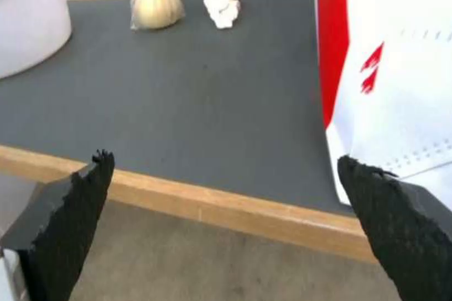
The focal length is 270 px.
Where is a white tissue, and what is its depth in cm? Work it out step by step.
Location: (223, 8)
Edge pixels: (208, 11), (239, 6)
Size in pixels = √((239 - 208)² + (11 - 6)²) = 31 px
Physical size ≈ 5.0 cm
Depth = focal length × physical size / size in pixels = 270 × 5.0 / 31 = 43.5 cm
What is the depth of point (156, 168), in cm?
25.9
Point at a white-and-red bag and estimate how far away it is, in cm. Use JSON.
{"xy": [393, 19], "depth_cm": 14.3}
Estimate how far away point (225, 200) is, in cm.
22.7
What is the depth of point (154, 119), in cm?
30.6
